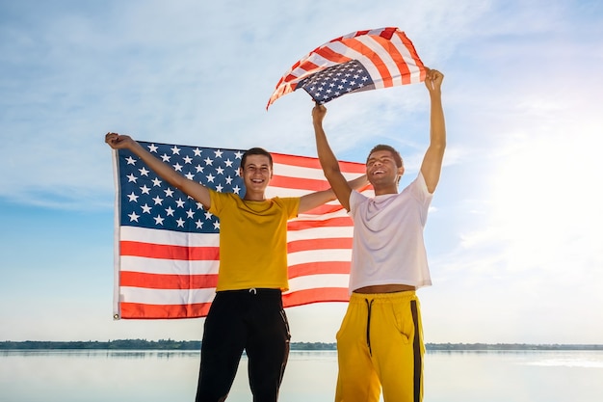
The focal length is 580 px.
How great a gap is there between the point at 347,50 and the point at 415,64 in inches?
26.4

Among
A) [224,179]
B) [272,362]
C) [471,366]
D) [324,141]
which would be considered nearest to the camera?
[272,362]

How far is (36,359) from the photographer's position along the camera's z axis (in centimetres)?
4831

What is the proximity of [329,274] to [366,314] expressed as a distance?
7.91ft

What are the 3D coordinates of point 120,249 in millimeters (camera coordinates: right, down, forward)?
(-1748, 466, 5566)

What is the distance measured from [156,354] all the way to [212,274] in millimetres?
68993

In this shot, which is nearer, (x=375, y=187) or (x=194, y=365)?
(x=375, y=187)

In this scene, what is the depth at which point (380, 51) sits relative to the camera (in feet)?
17.5

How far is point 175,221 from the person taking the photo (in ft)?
19.1

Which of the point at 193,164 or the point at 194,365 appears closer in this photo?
the point at 193,164

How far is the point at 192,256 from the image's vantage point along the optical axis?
580 centimetres

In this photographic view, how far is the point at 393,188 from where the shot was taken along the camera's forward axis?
4711 mm

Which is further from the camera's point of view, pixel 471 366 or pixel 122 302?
pixel 471 366

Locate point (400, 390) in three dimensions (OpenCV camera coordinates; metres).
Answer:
(0.64, 1.23, 3.74)

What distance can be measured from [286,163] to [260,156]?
1.52m

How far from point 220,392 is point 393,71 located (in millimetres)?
3168

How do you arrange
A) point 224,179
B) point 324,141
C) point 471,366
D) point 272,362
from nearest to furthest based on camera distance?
point 272,362
point 324,141
point 224,179
point 471,366

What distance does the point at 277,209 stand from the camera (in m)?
5.04

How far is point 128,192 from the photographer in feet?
18.6

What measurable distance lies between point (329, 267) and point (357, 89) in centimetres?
207

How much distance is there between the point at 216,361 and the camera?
168 inches

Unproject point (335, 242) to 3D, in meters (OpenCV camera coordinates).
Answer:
(0.39, 0.47, 6.50)

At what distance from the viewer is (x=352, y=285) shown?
4309mm
